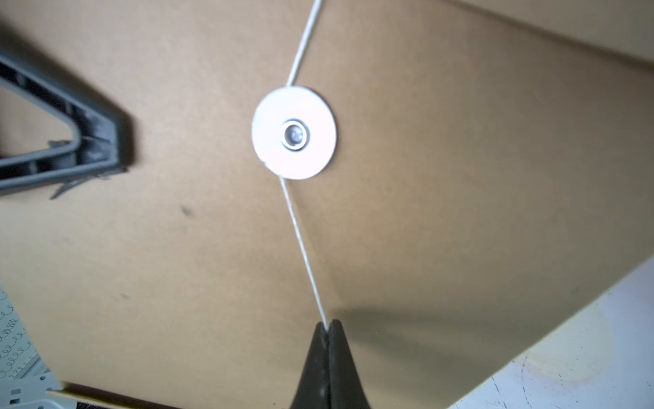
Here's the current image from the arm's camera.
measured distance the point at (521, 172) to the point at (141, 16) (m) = 0.114
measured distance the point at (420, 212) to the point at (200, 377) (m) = 0.157
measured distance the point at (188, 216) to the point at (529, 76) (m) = 0.110
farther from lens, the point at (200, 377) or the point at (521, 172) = point at (200, 377)
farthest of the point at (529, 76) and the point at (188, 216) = point at (188, 216)
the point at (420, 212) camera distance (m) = 0.078
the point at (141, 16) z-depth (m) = 0.060
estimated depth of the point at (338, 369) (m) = 0.070
